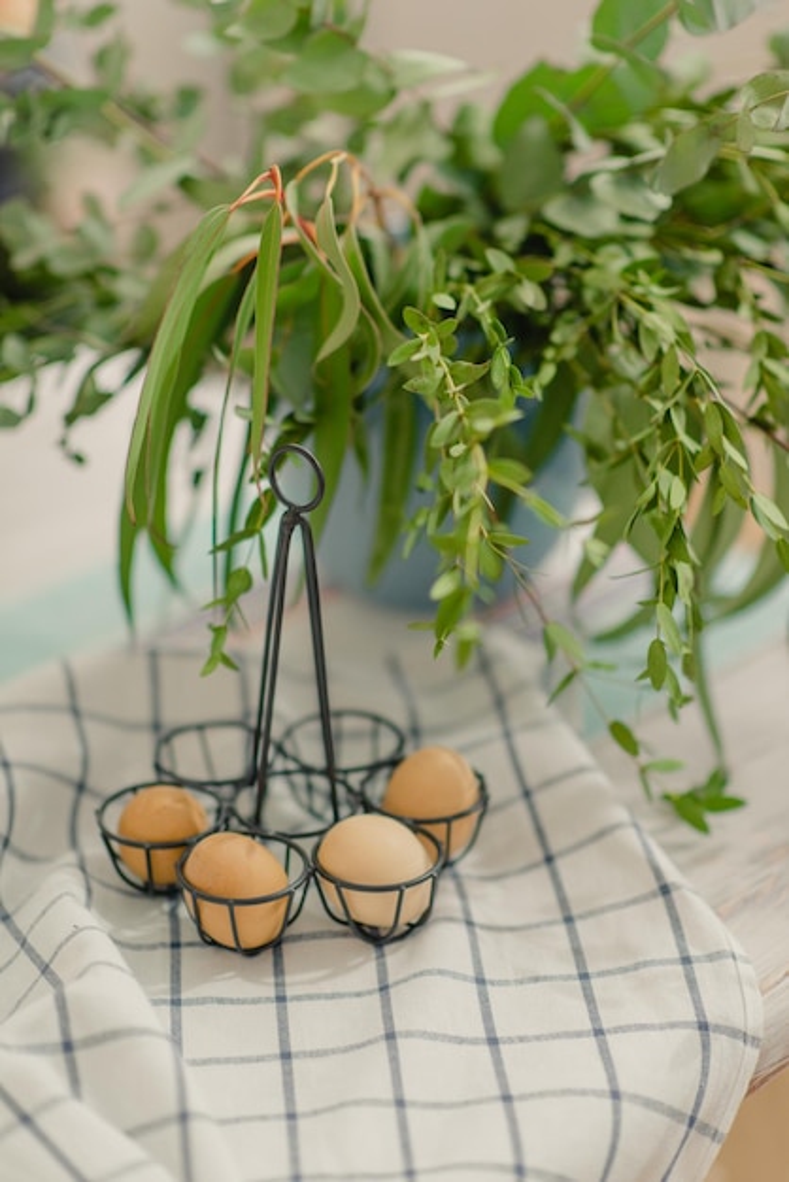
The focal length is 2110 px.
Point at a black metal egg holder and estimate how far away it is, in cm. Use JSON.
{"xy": [289, 769], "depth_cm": 93.5}
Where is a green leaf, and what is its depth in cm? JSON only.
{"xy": [170, 357], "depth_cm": 79.6}
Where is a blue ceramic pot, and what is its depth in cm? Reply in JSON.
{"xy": [423, 557], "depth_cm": 107.9}
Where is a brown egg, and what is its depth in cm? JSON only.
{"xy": [376, 867], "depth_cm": 82.4}
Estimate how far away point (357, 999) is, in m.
0.821
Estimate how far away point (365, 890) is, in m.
0.820
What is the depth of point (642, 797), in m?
0.962
